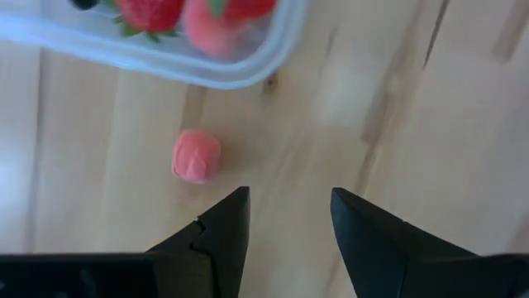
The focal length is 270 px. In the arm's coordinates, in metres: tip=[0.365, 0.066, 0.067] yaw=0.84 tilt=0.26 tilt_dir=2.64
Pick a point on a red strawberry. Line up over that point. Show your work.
Red strawberry: at (151, 16)
Spot straight below the gripper: (289, 173)
Gap right in the image ~ -0.068 m
Gap up in the image ~ 0.085 m
Image right, in the arm's axes = (cos(yaw), sin(yaw)) = (cos(0.84), sin(0.84)) = (0.667, 0.745)
Image up, in the arm's axes = (-sin(yaw), cos(yaw)) = (-0.745, 0.667)
Move = gap right * image right + gap up * image up = -0.068 * (0.667, 0.745) + 0.085 * (-0.745, 0.667) = (-0.109, 0.006) m
New position = tip + move = (0.365, 0.066) + (-0.109, 0.006) = (0.256, 0.072) m
Length of the move = sqrt((-0.109)**2 + 0.006**2) = 0.109 m
Lined up to begin with (within 0.02 m)? 0.109 >= 0.02, so no
